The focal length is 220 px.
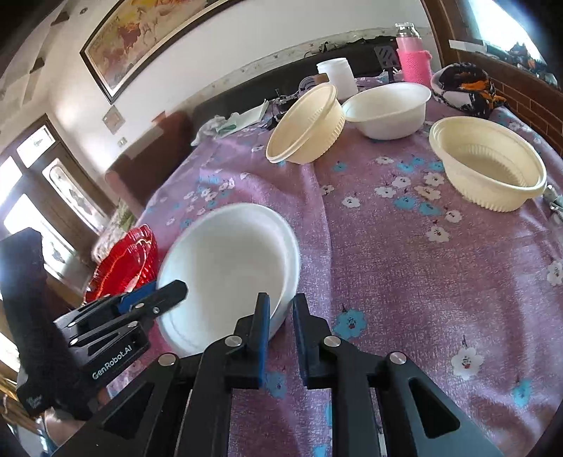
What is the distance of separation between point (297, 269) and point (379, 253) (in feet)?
0.260

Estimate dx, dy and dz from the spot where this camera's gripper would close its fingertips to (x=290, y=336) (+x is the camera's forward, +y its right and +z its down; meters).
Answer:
(0.020, 0.008, 0.032)

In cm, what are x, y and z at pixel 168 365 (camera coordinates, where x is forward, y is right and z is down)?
(6.1, -3.9, 4.4)

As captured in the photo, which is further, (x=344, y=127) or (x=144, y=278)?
(x=344, y=127)

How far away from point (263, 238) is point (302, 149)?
13.8cm

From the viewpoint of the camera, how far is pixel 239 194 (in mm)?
321

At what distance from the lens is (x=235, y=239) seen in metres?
0.186

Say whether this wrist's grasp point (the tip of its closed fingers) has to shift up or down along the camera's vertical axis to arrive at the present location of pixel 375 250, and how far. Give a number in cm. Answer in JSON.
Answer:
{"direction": "up", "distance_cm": 3.1}

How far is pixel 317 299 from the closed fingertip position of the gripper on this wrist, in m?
0.039

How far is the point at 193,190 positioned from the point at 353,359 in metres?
0.433

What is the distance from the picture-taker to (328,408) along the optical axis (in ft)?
0.342

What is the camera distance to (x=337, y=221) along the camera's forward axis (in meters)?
0.206

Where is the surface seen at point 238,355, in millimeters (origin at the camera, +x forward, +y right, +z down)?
(72, -15, 42)

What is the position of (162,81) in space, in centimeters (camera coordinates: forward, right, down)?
(139.0, -109.4, -153.3)

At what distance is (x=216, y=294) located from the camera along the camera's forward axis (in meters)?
0.179

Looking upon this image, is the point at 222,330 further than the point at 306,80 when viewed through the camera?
No

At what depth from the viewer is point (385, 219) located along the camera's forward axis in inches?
7.20

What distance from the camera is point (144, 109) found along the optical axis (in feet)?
5.333

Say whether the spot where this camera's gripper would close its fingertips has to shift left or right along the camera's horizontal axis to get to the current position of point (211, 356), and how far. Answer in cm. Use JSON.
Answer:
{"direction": "left", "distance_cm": 2.5}

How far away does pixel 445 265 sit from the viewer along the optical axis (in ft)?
0.426

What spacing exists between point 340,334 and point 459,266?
0.107 meters

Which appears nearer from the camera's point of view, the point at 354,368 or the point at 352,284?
the point at 354,368

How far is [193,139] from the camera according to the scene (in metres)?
1.659

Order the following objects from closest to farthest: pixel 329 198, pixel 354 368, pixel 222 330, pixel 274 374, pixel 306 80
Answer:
1. pixel 354 368
2. pixel 274 374
3. pixel 222 330
4. pixel 329 198
5. pixel 306 80

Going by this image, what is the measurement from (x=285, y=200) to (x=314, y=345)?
0.630 ft

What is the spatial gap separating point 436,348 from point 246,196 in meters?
0.287

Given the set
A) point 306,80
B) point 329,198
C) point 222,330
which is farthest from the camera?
point 306,80
